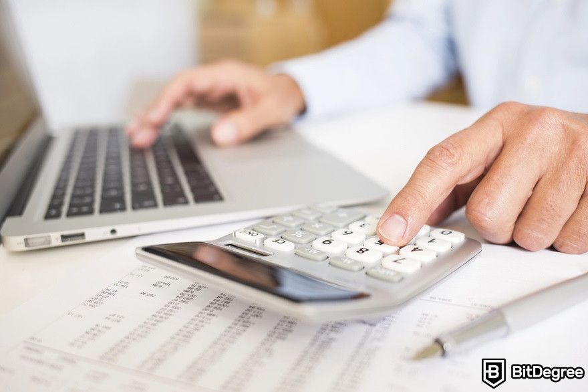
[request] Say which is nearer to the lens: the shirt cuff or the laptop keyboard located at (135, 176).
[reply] laptop keyboard
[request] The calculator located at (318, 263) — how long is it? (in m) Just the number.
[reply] 0.144
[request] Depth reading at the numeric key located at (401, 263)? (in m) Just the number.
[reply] 0.341
